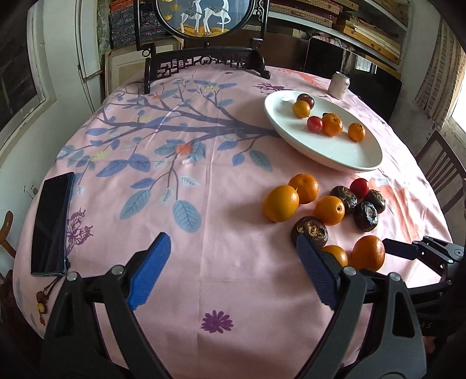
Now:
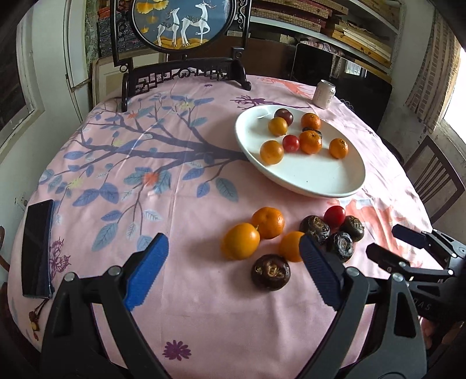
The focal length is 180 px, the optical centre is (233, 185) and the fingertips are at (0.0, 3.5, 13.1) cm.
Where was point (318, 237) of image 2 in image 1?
[348, 203]
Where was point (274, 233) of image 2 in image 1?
[311, 196]
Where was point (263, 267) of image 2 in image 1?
[304, 227]
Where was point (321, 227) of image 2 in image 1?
[350, 195]
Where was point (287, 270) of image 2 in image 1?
[326, 232]
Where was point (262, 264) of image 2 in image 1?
[303, 224]
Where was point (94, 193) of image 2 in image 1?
[121, 163]
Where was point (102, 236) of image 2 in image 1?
[132, 203]
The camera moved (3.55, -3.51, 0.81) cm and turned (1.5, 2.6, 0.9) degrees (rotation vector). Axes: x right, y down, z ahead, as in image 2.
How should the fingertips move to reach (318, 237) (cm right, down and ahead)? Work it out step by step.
Same point in image 1: (348, 203)
Lens distortion: too large to triangulate
Depth ~ 18.6 cm
Right of the camera ~ 10.0 cm
Down from the camera ~ 6.1 cm
From the fingertips = (right, down, depth) - fingertips = (10.0, 6.1, 18.6) - (0.0, 3.5, 13.1) = (10.0, 2.6, 5.5) cm
If I closed now, would that point be between the fingertips? no
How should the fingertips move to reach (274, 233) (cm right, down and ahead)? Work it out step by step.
Same point in image 1: (311, 196)
Lens distortion: small
Without the rotation = (311, 196) rotated by (-1.5, -2.6, -0.9) degrees = (302, 199)
Shift in y = 199 - 233 = -34 px
Pixels from centre = 199 - 185 = 14 px
Depth = (focal length * move down - pixels from centre * move ahead) / shift = (180 * (-3.51) - 14 * 0.81) / (-34) = (-631.8 - 11.34) / (-34) = -643.14 / (-34) = 18.9 cm
Right of the camera ~ 4.5 cm
Down from the camera ~ 5.3 cm
From the fingertips = (right, down, depth) - fingertips = (4.5, 5.3, 18.9) - (0.0, 3.5, 13.1) = (4.5, 1.8, 5.8) cm
If I closed now, would that point be between the fingertips? no
